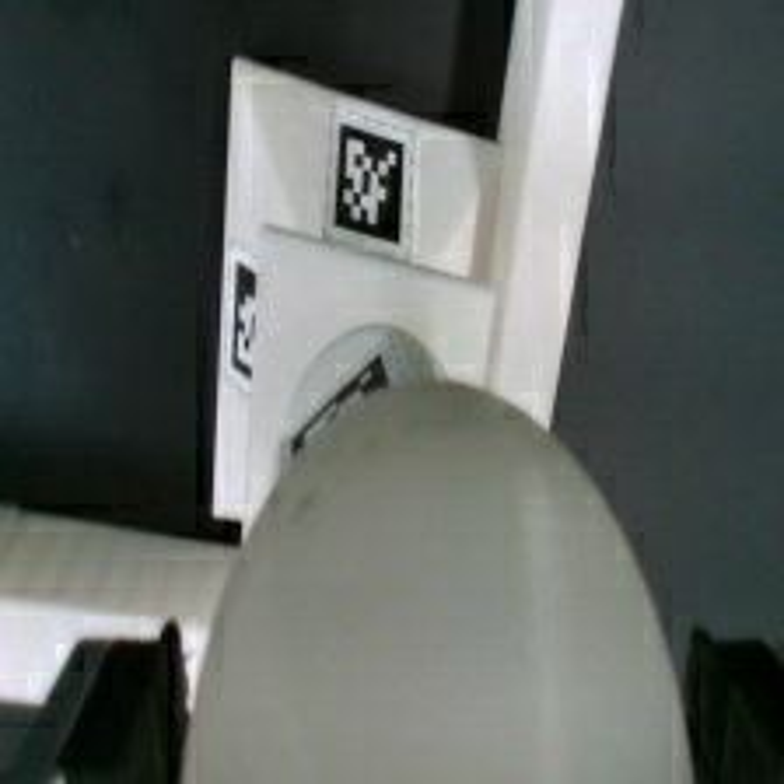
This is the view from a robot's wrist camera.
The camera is 18.6 centimetres above the table.
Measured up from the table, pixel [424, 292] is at 6.4 centimetres.
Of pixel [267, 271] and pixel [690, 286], pixel [690, 286] is lower.
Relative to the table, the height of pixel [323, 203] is 2.2 centimetres.
